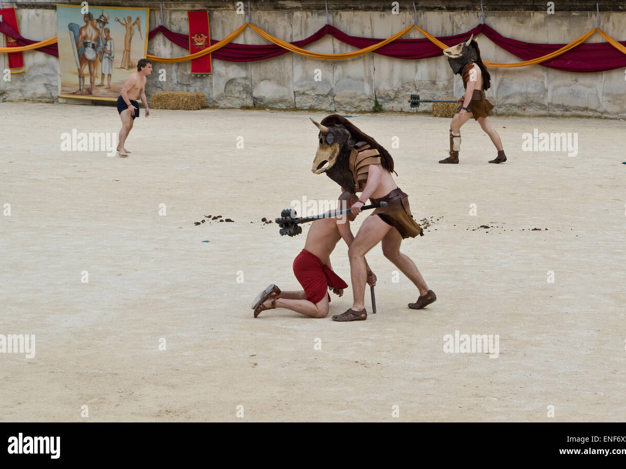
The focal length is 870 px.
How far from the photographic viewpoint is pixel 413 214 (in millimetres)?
11023

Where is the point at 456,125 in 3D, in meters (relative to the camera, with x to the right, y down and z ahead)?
(2.51, -1.90, 15.20)

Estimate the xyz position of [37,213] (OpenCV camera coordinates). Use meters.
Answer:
(-3.40, -0.26, 10.73)

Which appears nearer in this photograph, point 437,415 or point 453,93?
point 437,415

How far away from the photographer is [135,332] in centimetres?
626

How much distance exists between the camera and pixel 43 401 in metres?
4.89

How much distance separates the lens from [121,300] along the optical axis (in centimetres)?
714

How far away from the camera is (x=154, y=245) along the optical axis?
362 inches

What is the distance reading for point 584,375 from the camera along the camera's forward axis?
539 cm

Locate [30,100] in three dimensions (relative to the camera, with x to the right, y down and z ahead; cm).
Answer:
(-895, -426, 2759)

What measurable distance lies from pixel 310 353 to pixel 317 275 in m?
1.08

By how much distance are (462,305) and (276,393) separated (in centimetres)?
250

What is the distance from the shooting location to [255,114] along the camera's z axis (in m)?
24.7

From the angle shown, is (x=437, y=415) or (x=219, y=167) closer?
(x=437, y=415)

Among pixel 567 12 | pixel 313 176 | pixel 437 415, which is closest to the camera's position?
pixel 437 415

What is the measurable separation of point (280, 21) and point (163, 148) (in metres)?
10.3

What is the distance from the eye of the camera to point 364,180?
677 cm

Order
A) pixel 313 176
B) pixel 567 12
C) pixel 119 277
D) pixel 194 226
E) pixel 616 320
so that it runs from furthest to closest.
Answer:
pixel 567 12
pixel 313 176
pixel 194 226
pixel 119 277
pixel 616 320

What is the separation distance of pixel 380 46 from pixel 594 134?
7.40 metres

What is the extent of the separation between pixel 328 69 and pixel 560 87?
6.66 m

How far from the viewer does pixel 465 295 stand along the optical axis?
7.39 m
